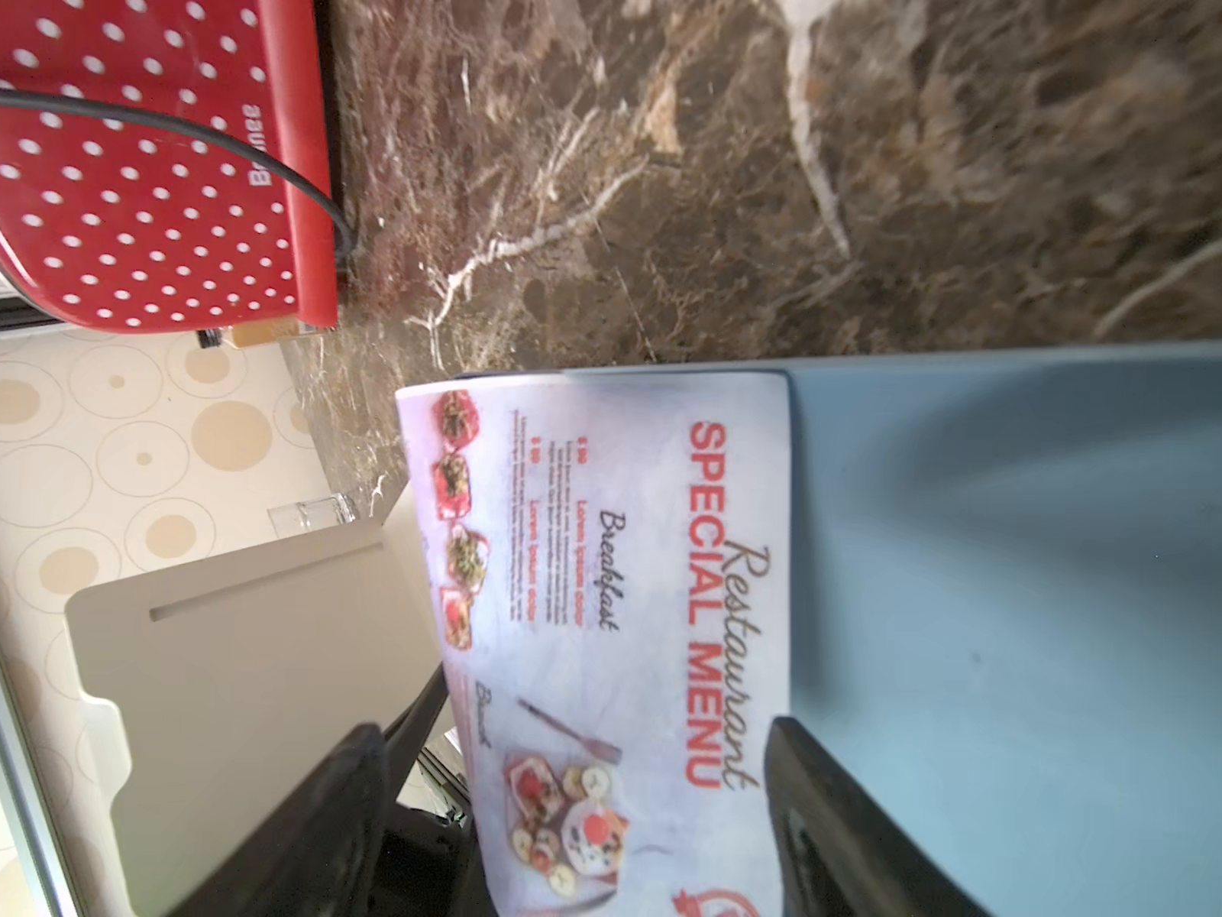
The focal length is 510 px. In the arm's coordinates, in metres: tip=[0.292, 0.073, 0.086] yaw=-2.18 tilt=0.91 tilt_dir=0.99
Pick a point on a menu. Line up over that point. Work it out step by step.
Menu: pixel (604, 491)
Where the gripper would land: (745, 618)
Error right in the picture ≈ -0.035 m
Error up in the picture ≈ 0.022 m
Picture right, in the arm's axes = (cos(yaw), sin(yaw)) = (cos(-2.18), sin(-2.18)) = (-0.572, -0.820)
Picture up, in the arm's axes = (-sin(yaw), cos(yaw)) = (0.820, -0.572)
Move = error right * picture right + error up * picture up = -0.035 * (-0.572, -0.820) + 0.022 * (0.820, -0.572) = (0.038, 0.016) m
Target = tip + move = (0.292, 0.073) + (0.038, 0.016) = (0.330, 0.089) m
Distance to move = sqrt(0.038^2 + 0.016^2) = 0.041 m
Lined up to begin with (within 0.02 m)? 0.041 >= 0.02, so no
